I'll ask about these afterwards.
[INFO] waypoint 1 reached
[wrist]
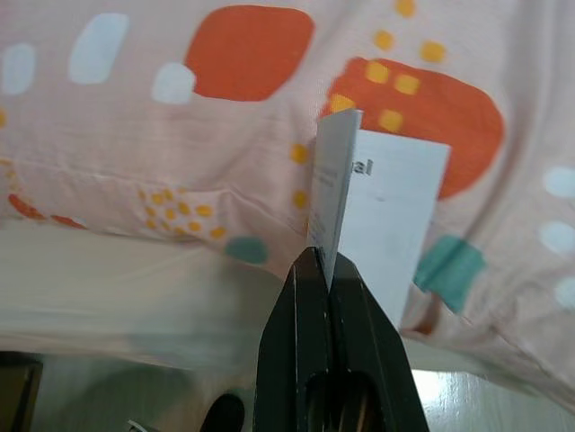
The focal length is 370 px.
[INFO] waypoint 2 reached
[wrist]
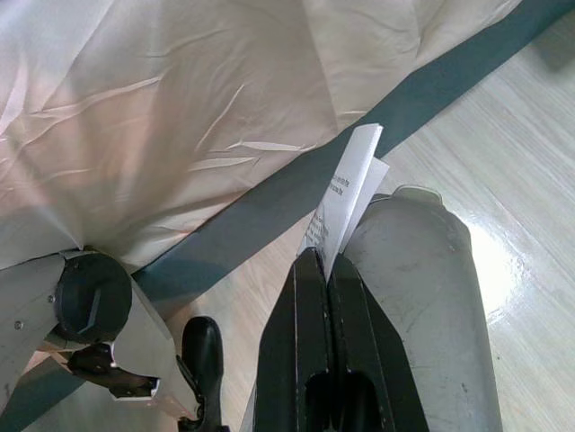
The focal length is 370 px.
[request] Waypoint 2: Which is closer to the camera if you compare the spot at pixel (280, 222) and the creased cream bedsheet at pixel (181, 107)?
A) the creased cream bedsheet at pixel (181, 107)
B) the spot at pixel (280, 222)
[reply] A)
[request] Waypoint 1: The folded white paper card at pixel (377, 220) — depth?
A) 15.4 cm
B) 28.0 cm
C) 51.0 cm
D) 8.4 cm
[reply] A)
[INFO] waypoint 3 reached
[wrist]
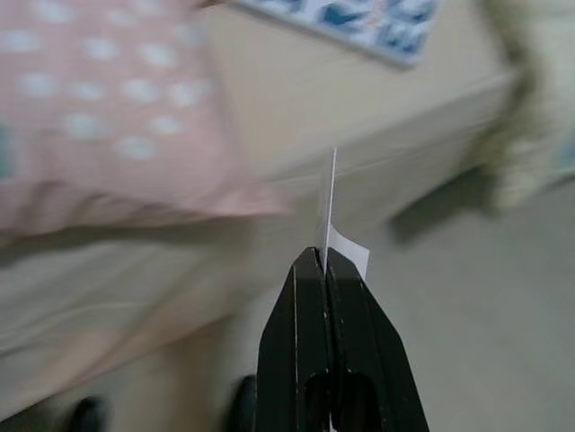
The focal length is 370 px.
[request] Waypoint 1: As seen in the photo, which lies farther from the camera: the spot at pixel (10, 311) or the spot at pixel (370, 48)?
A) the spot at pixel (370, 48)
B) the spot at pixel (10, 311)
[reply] B)
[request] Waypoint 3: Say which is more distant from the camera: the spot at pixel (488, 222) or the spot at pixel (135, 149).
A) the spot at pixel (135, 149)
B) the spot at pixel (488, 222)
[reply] B)
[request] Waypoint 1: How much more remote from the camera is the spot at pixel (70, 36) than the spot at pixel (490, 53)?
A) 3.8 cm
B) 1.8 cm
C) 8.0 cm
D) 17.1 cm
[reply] C)
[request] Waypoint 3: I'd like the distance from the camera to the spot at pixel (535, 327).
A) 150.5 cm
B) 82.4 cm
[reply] B)
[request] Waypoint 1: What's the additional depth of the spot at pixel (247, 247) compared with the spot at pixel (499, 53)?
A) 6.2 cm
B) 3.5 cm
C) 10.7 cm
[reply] A)
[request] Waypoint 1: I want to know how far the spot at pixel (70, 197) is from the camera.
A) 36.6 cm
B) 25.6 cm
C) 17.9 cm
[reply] B)
